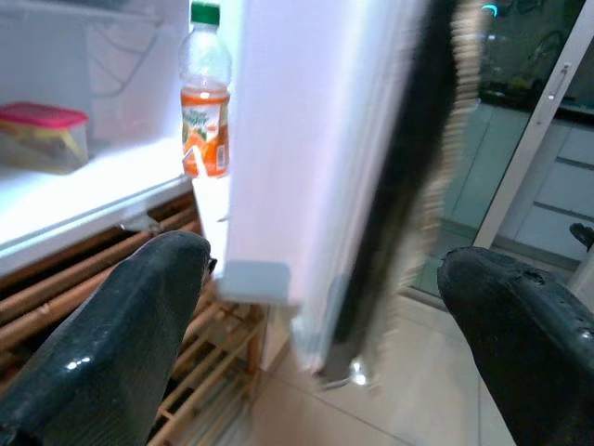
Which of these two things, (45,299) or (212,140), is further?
(212,140)

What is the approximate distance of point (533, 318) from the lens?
67 mm

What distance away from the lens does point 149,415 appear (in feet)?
0.24

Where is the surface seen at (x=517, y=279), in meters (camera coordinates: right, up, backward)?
(0.044, -0.012, -0.073)

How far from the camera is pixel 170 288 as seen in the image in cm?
7.7

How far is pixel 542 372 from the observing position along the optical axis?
0.215ft

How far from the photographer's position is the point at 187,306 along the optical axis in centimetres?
9.0

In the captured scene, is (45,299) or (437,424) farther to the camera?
(437,424)

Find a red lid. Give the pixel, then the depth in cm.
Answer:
[45, 115], 44.1 cm

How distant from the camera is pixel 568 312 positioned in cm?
6.4

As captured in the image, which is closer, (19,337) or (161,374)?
(161,374)

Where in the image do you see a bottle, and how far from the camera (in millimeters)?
(206,92), 413 millimeters

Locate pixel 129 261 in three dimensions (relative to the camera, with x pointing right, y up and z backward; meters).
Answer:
(-0.033, -0.008, -0.075)

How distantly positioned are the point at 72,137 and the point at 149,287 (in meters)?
0.46

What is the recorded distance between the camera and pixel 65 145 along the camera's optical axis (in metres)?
0.44

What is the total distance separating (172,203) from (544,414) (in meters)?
0.46

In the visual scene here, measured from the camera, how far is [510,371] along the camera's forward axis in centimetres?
7.5

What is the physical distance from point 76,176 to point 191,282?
43.5cm

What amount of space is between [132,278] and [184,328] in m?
0.03
